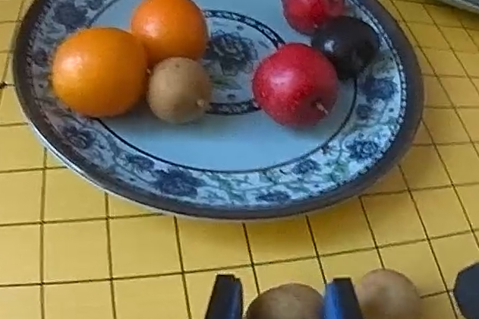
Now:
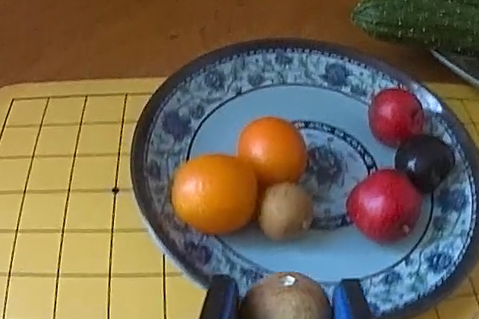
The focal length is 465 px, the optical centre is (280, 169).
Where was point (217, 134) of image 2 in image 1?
[114, 23]
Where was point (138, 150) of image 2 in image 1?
[24, 39]
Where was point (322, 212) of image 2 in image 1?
[225, 97]
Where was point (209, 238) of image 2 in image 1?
[92, 123]
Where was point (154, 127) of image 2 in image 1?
[45, 16]
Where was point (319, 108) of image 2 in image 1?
out of view
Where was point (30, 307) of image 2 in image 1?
out of view
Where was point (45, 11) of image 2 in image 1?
out of view
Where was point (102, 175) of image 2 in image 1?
out of view
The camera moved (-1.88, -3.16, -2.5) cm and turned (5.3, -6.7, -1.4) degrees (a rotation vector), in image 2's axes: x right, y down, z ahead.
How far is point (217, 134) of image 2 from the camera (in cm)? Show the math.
Match in image 1: (114, 23)
Lens distortion: too large to triangulate
Estimated depth: about 23.2 cm
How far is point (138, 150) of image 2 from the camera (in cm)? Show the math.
Match in image 1: (24, 39)
Lens distortion: too large to triangulate
Estimated depth: about 20.0 cm
